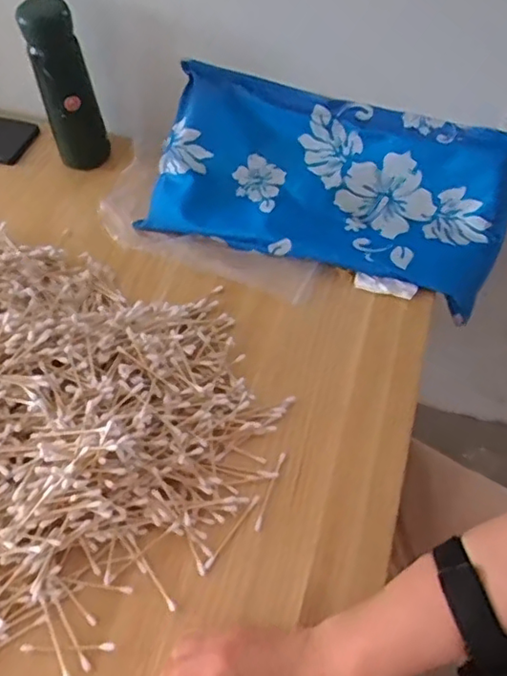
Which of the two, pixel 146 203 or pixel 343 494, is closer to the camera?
pixel 343 494

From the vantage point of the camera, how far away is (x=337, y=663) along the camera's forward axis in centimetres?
37.2

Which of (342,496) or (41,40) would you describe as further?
(41,40)

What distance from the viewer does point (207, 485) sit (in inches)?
19.11

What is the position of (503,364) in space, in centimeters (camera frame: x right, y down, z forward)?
(33.5, 3.4, 80.9)

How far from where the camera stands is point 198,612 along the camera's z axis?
44.9 cm

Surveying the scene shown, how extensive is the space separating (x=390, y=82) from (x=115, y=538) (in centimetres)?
46.2

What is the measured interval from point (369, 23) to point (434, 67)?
0.218ft

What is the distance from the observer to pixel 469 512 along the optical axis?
53.2cm

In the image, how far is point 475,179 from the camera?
55.4 cm

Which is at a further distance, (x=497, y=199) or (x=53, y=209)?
(x=53, y=209)

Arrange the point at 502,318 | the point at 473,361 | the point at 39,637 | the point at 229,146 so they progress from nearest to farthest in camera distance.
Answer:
the point at 39,637
the point at 229,146
the point at 502,318
the point at 473,361

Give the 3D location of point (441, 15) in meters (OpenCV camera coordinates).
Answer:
(0.137, -0.235, 0.426)

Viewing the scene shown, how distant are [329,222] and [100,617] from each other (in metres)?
0.40

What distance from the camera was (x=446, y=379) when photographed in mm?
893

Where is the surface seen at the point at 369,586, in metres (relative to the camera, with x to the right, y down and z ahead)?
(0.087, 0.186, 0.462)

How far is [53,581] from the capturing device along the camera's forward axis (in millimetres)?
455

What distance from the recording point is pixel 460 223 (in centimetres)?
57.0

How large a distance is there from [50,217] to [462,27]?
0.45 m

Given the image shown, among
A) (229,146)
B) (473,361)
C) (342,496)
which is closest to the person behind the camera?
(342,496)

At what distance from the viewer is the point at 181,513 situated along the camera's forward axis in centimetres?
47.7

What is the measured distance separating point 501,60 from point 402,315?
0.742ft

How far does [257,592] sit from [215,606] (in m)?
0.03
